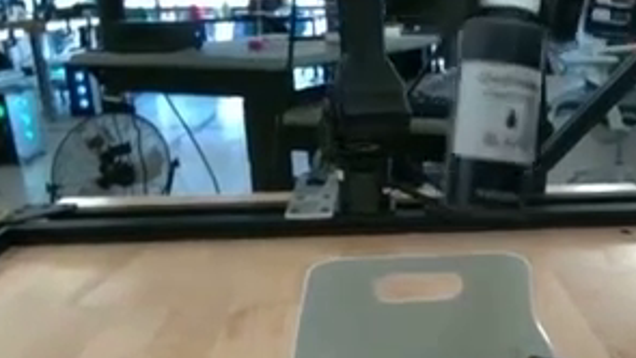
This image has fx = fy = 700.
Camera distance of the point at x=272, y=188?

Roughly 121.2 cm.

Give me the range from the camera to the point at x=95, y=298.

64.0 cm or so.

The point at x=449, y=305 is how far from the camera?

45.0 cm or so.

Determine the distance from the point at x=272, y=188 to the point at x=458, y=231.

Around 51.6 cm.

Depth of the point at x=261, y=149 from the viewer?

Maybe 121.8 cm.

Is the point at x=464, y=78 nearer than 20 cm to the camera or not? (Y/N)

N

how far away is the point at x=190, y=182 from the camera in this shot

Roughly 349.1 cm.

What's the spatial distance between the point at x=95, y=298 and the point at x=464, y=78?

46.7 cm

